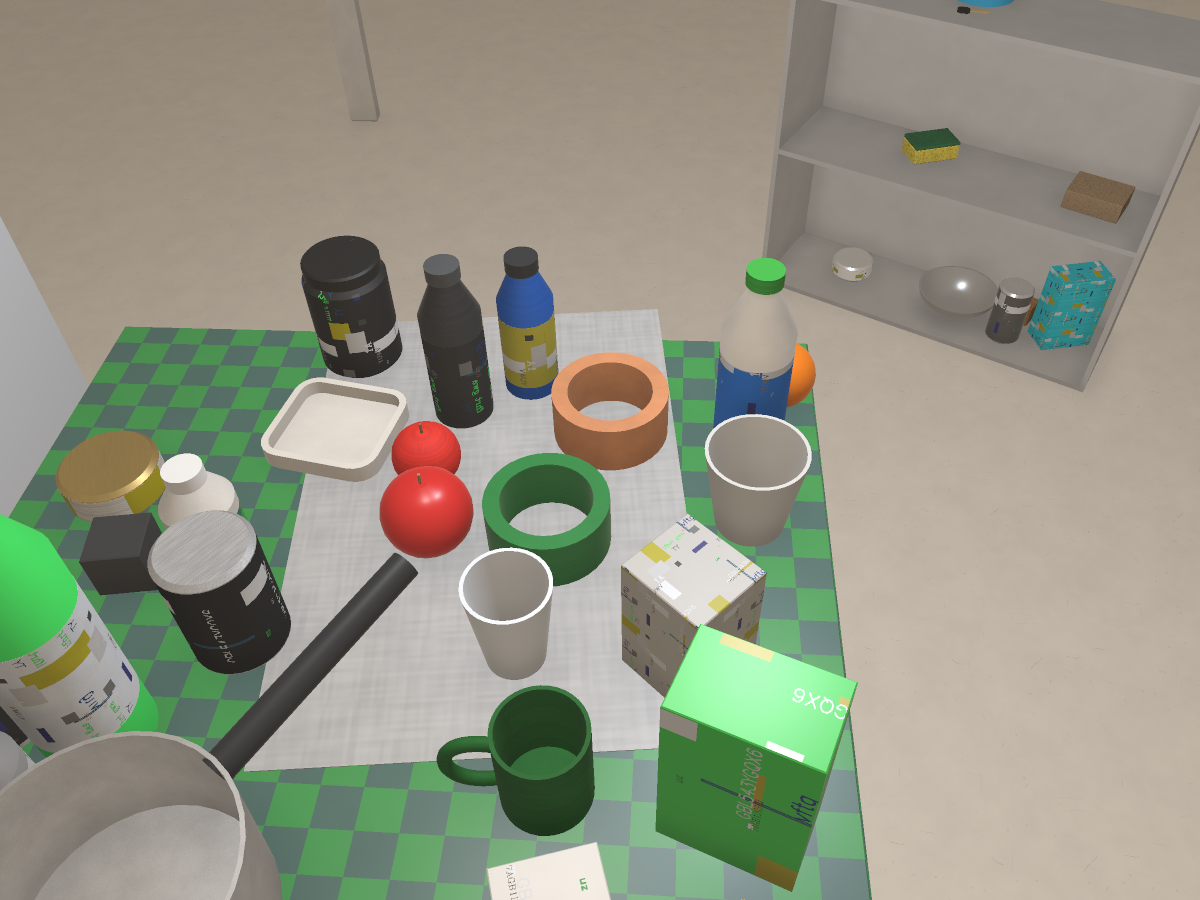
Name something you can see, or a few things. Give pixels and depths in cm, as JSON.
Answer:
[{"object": "can", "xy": [111, 475], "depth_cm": 86.3}, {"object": "cube", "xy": [120, 553], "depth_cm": 79.0}]

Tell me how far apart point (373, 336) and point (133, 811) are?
456 millimetres

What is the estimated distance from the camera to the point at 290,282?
2.26m

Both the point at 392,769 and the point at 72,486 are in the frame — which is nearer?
the point at 392,769

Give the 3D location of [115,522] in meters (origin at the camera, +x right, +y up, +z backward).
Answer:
(-0.387, -0.058, -0.812)

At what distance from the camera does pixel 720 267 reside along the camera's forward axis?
2.26 metres

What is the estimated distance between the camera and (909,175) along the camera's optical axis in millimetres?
1919

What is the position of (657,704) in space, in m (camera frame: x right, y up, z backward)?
(0.042, -0.185, -0.738)

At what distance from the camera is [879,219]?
2.21 metres

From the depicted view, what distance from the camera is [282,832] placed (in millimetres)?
679

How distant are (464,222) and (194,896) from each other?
6.390 ft

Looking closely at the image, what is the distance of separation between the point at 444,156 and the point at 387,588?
214.6 cm

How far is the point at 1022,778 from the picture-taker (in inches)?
55.86

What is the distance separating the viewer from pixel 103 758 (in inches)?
25.08

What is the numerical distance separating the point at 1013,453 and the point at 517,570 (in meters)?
1.38

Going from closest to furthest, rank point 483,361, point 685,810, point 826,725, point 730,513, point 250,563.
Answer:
point 826,725 < point 685,810 < point 250,563 < point 730,513 < point 483,361

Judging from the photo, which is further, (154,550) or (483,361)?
(483,361)

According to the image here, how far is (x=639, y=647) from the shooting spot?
72.8 centimetres
